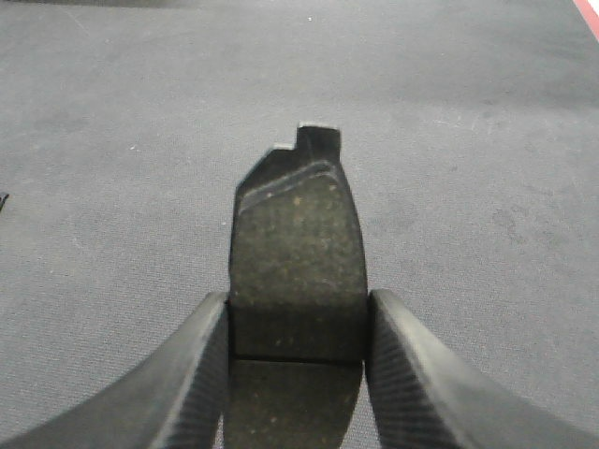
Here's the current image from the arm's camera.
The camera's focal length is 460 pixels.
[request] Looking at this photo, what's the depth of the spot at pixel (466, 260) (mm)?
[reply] 415 millimetres.
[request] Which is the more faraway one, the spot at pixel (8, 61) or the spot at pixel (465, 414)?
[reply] Probably the spot at pixel (8, 61).
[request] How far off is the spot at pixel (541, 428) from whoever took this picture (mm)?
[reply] Depth: 62 millimetres.
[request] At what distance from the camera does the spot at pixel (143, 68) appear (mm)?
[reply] Depth: 697 millimetres.
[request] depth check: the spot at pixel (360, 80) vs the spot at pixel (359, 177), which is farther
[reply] It's the spot at pixel (360, 80).
